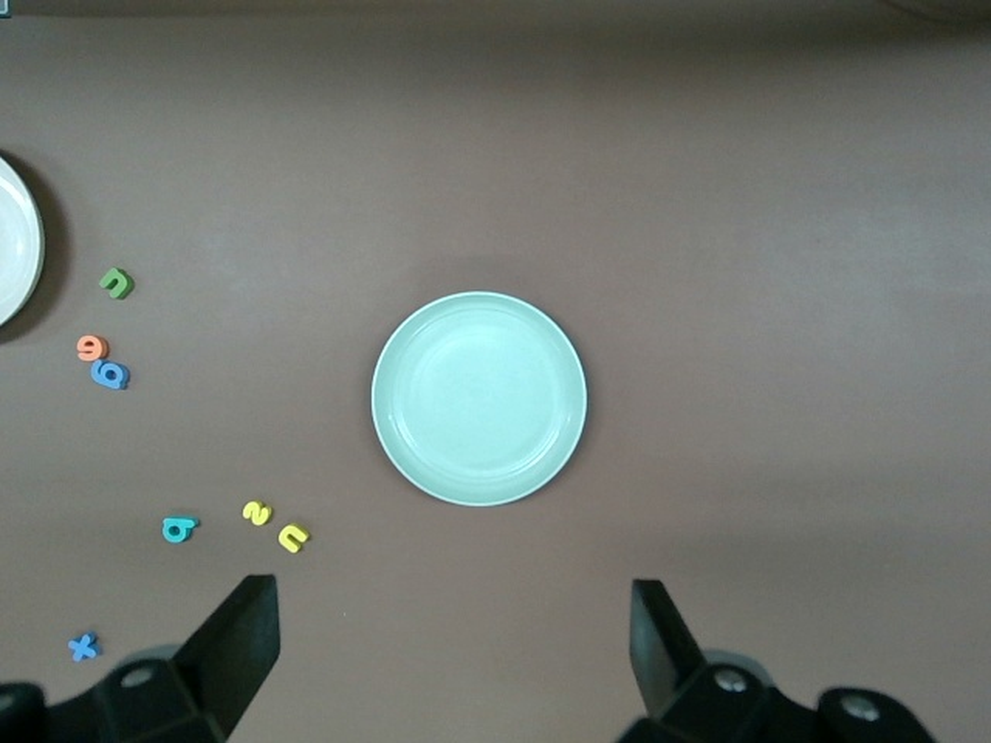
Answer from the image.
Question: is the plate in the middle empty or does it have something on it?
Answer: it's empty, there's nothing on it.

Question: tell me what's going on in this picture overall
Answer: a plain grayish-brown surface is seen from above with a pale mint plate near the middle and part of a white plate at the left edge. some small colorful letter-shaped pieces are scattered on the left side. two black gripper fingers poke in from the bottom.

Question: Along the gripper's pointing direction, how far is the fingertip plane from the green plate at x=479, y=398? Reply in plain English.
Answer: The green plate at x=479, y=398 lies ahead of the gripper tips, along the gripper axis, by 412mm.

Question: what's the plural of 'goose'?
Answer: geese

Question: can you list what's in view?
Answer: plates, small colorful letter pieces, black gripper parts

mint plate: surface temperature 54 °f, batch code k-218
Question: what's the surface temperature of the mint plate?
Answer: the mint plate's surface temperature is 54 °f.

